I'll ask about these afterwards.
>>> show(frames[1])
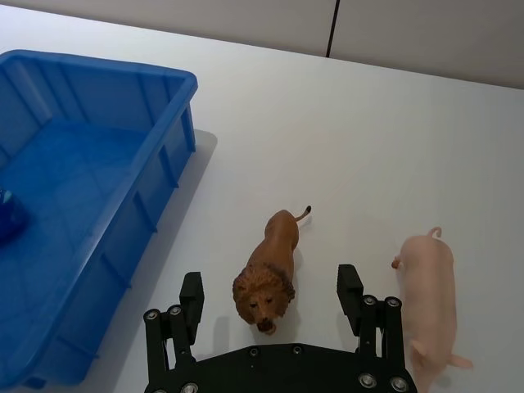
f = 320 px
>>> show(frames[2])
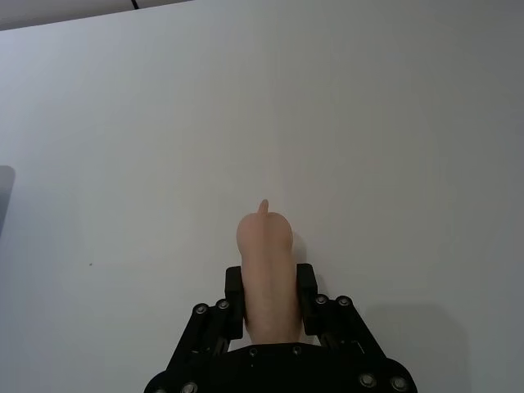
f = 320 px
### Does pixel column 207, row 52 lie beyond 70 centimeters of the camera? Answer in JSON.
{"estimate": false}

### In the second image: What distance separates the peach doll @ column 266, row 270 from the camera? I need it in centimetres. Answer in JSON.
{"estimate_cm": 16.0}

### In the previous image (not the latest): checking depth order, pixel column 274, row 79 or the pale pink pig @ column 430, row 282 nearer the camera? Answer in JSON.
{"estimate": "pale pink pig @ column 430, row 282"}

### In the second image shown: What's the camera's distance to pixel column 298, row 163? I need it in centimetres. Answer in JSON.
{"estimate_cm": 23.5}

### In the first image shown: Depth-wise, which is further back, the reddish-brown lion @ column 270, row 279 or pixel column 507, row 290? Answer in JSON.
{"estimate": "pixel column 507, row 290"}

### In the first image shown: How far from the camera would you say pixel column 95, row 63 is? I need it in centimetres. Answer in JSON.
{"estimate_cm": 27.8}

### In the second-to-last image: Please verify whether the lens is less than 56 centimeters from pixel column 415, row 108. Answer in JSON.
{"estimate": true}

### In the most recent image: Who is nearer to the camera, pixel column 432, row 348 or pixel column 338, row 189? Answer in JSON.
{"estimate": "pixel column 432, row 348"}

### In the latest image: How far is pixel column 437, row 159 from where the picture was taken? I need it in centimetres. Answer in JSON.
{"estimate_cm": 22.6}

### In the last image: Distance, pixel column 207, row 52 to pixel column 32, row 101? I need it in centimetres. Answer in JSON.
{"estimate_cm": 16.9}

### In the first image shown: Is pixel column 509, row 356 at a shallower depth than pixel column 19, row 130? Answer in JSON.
{"estimate": true}

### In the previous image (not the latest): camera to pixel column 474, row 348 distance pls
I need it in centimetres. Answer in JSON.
{"estimate_cm": 20.6}

